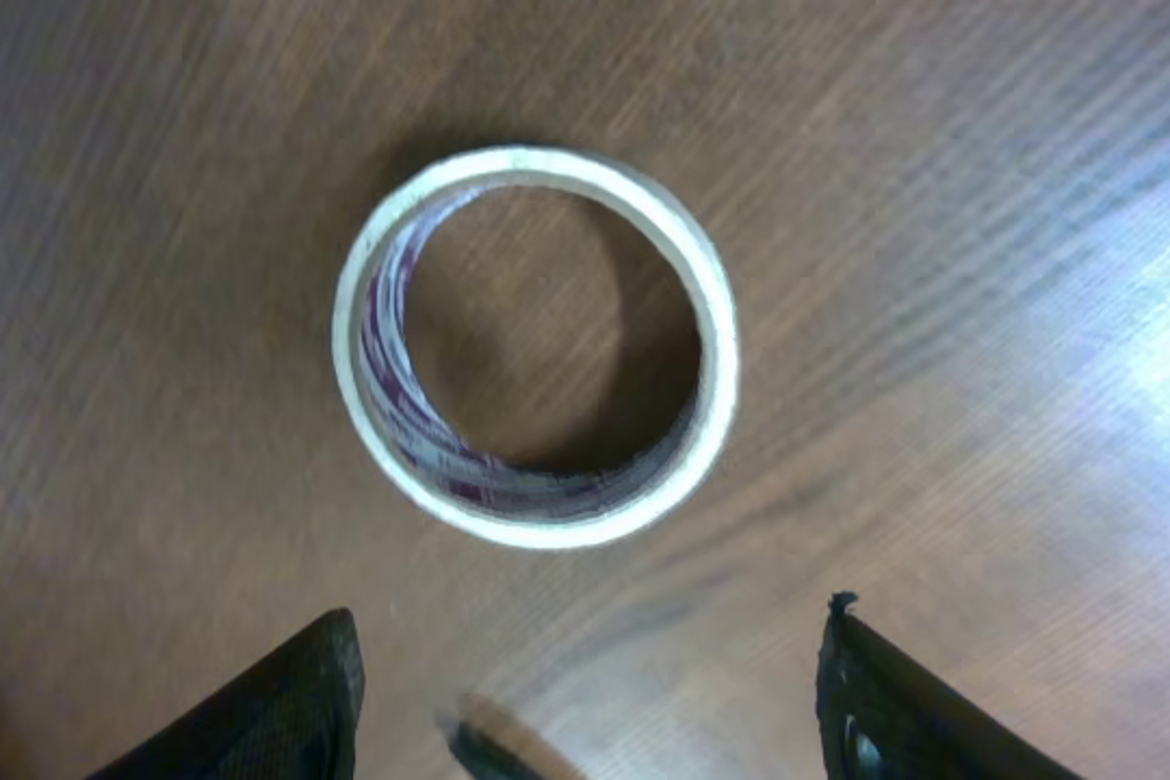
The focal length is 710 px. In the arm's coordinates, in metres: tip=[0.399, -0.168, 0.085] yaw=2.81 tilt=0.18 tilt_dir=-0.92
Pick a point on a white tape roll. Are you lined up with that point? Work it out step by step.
White tape roll: pixel (538, 510)
Where the gripper would land: (647, 411)
Offset right in the image ≈ -0.024 m
Offset up in the image ≈ -0.021 m
Image right, in the arm's axes = (cos(yaw), sin(yaw)) = (cos(2.81), sin(2.81)) = (-0.946, 0.326)
Image up, in the arm's axes = (-sin(yaw), cos(yaw)) = (-0.326, -0.946)
Move = offset right × image right + offset up × image up = -0.024 × (-0.946, 0.326) + (-0.021) × (-0.326, -0.946) = (0.030, 0.012) m
Goal = tip + move = (0.399, -0.168) + (0.030, 0.012) = (0.429, -0.156) m
Distance to move = √(0.030² + 0.012²) = 0.032 m
Lined up (within 0.02 m)? 0.032 ≥ 0.02, so no
